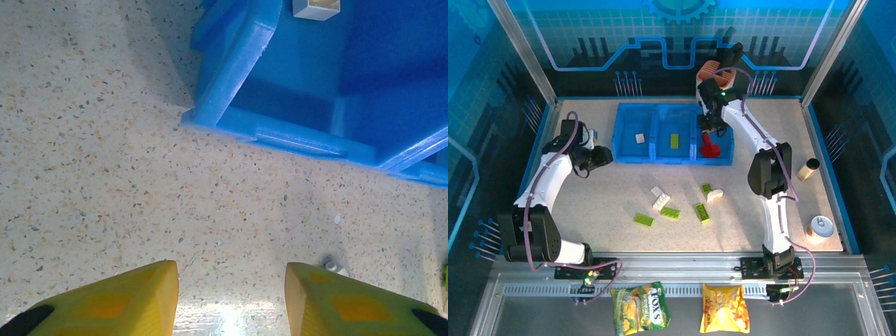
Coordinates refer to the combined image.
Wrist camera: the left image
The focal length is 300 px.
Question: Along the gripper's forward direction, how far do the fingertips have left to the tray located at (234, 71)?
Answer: Looks like 69 millimeters.

